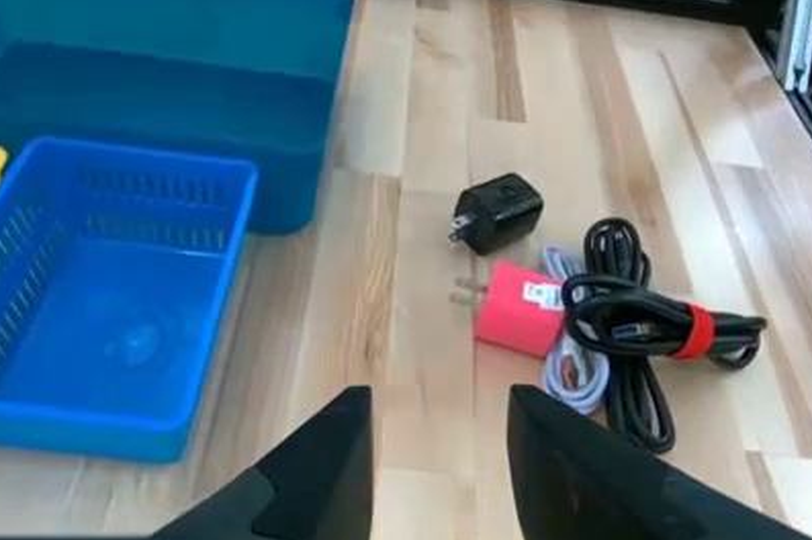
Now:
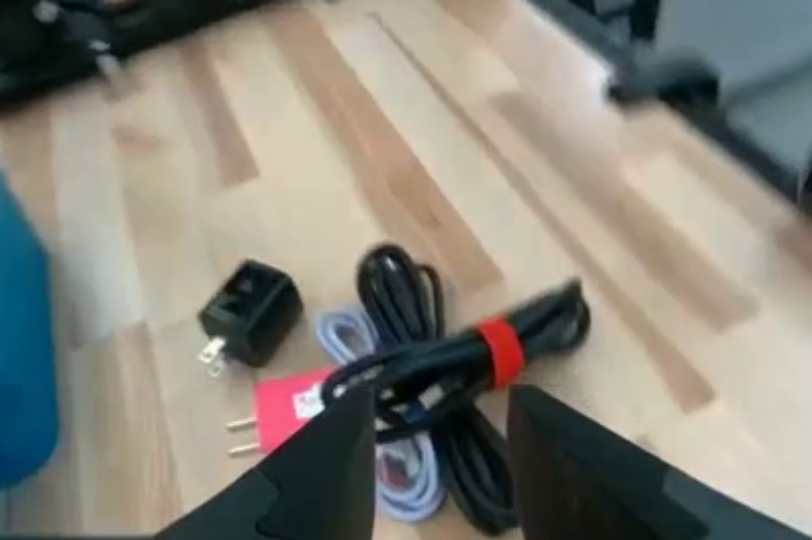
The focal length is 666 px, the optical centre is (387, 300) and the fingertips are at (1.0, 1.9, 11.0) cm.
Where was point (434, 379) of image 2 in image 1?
[646, 319]
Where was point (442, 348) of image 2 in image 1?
[660, 301]
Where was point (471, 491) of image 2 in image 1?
[631, 413]
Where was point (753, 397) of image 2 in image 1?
out of view
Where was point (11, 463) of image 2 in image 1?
[278, 215]
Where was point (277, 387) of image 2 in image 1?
[511, 270]
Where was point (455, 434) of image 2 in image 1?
[631, 368]
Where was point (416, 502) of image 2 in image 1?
[579, 401]
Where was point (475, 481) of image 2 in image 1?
[636, 408]
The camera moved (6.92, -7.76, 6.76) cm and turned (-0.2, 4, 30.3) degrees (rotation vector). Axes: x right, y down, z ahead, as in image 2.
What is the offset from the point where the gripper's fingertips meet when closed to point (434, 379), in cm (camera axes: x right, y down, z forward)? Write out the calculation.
In image 1: (646, 319)
Lens distortion: small
Corrected for the turn = (646, 319) rotated by (0.2, -4, -30.3) degrees = (570, 198)
Parallax in y = 198 - 379 = -181 px
Pixels from centre = 198 - 300 = -102 px
Depth = (focal length · move down - pixels from centre · move ahead) / parallax = (666 · (-7.76) - (-102) · 6.76) / (-181) = (-5168.16 - (-689.52)) / (-181) = -4478.64 / (-181) = 24.7 cm
Right of the camera = (x - centre x) · depth / focal length = (434 - 387) · 24.7 / 666 = 1.7 cm
Down from the camera = (y - centre y) · depth / focal length = (379 - 300) · 24.7 / 666 = 2.9 cm
From the fingertips = (right, down, depth) - fingertips = (1.7, 2.9, 24.7) - (1.0, 1.9, 11.0) = (0.7, 1.0, 13.7) cm
Between the fingers? no
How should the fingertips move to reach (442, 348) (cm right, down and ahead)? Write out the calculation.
In image 1: (660, 301)
Lens distortion: small
Corrected for the turn = (660, 301) rotated by (0.2, -4, -30.3) degrees = (573, 176)
Parallax in y = 176 - 348 = -172 px
Pixels from centre = 176 - 300 = -124 px
Depth = (focal length · move down - pixels from centre · move ahead) / parallax = (666 · (-7.76) - (-124) · 6.76) / (-172) = (-5168.16 - (-838.24)) / (-172) = -4329.92 / (-172) = 25.2 cm
Right of the camera = (x - centre x) · depth / focal length = (442 - 387) · 25.2 / 666 = 2.1 cm
Down from the camera = (y - centre y) · depth / focal length = (348 - 300) · 25.2 / 666 = 1.8 cm
From the fingertips = (right, down, depth) - fingertips = (2.1, 1.8, 25.2) - (1.0, 1.9, 11.0) = (1.1, -0.1, 14.2) cm
Between the fingers? no
